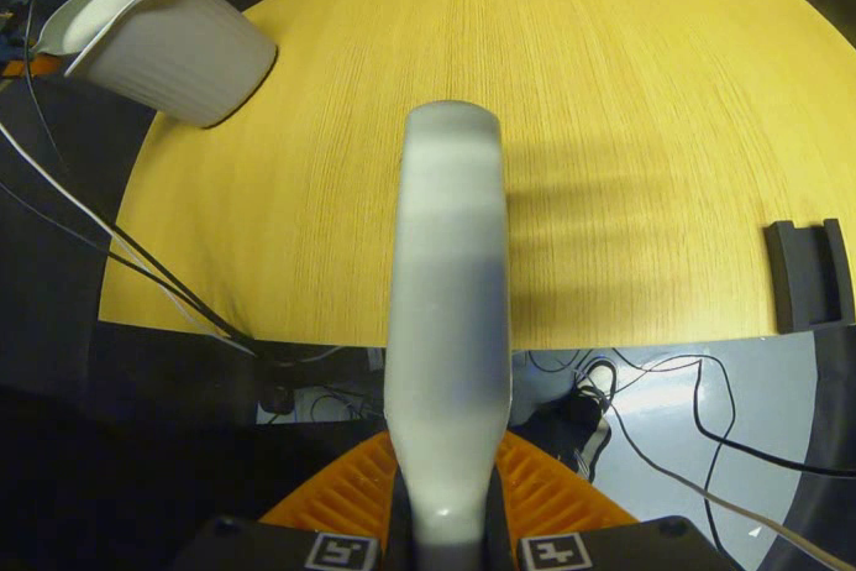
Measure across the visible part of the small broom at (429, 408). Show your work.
Actual size ≈ 3.2 cm
Edges: (383, 407), (509, 411)
Size in pixels = sqrt((509 - 383)^2 + (411 - 407)^2) = 126 px
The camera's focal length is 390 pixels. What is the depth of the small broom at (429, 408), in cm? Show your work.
Distance from the camera = focal length * actual size / size in pixels = 390 * 3.2 / 126 = 9.9 cm
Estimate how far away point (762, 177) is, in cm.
18.5
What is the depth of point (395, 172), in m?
0.303
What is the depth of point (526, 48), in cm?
27.8
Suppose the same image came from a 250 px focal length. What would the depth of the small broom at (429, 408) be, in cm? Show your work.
Distance from the camera = focal length * actual size / size in pixels = 250 * 3.2 / 126 = 6.3 cm
